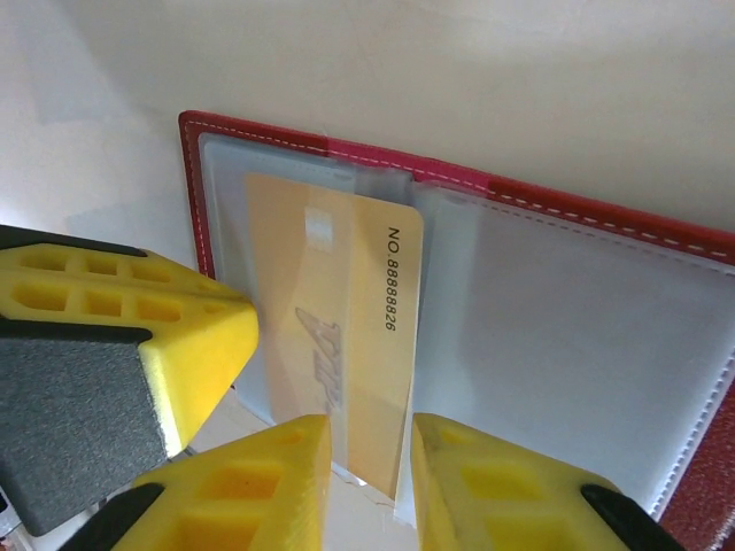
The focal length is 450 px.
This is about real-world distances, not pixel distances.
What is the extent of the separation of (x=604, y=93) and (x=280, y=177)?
0.230 ft

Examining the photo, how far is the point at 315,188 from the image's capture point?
0.103m

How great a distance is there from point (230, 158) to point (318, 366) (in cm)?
6.1

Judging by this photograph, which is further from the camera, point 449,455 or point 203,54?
point 203,54

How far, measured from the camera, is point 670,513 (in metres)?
0.082

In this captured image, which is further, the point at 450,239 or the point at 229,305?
the point at 229,305

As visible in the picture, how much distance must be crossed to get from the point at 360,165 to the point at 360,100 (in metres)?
0.015

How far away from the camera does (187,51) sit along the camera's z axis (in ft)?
0.436

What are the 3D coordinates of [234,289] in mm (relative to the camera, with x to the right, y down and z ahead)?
(-40, 4, 137)

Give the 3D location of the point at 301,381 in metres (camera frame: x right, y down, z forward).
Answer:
(-0.019, 0.031, 0.134)

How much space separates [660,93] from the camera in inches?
2.65

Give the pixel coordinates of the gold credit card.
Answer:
(332,288)

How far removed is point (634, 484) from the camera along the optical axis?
0.085m

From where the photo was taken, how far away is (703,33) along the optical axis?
0.062 m

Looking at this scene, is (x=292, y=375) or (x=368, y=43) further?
(x=292, y=375)

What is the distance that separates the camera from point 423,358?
0.354 feet

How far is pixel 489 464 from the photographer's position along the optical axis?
0.070 m
